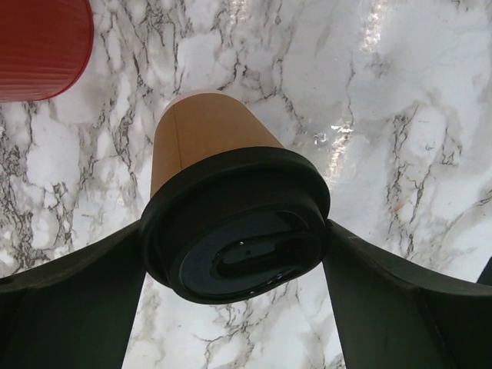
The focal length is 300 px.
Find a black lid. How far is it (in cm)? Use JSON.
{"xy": [233, 228], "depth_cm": 11.0}
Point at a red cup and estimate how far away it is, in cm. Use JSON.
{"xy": [47, 36], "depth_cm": 16.2}
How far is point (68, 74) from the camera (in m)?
0.20
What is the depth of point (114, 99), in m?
0.21
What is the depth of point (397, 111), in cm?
20.9
